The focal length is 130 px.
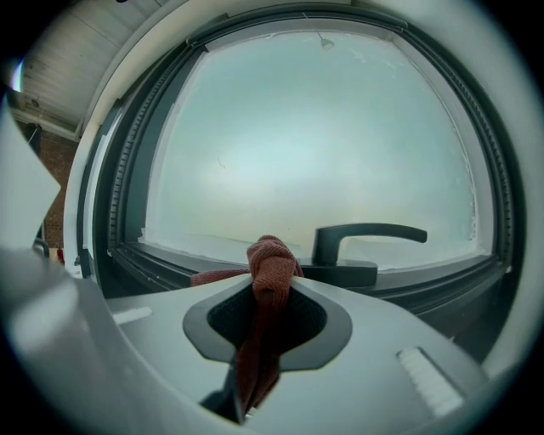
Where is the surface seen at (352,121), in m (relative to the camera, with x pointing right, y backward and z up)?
(0.123, -0.155, 0.142)

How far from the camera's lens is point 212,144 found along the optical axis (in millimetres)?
205

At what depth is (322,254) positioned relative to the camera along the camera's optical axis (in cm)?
12.2

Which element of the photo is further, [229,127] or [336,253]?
[229,127]

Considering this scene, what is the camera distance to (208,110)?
0.721 feet

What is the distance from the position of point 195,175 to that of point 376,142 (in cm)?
30.0

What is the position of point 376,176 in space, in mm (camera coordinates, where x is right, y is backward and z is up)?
(141, -144, 51)

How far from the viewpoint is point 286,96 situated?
182 millimetres

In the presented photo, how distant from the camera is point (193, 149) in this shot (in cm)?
21.6

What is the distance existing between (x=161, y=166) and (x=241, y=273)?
31.4 cm

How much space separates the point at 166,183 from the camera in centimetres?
22.7

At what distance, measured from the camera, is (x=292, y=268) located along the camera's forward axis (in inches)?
3.57

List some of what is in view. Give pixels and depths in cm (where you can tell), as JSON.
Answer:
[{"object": "black window handle", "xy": [363, 230]}, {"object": "bunched cloth", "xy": [270, 263], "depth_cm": 8.9}]

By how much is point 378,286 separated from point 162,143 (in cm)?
49.0

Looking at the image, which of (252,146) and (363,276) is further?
(252,146)

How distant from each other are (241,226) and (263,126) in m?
0.163

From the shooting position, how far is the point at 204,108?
0.736 ft

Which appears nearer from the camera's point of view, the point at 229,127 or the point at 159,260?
the point at 159,260
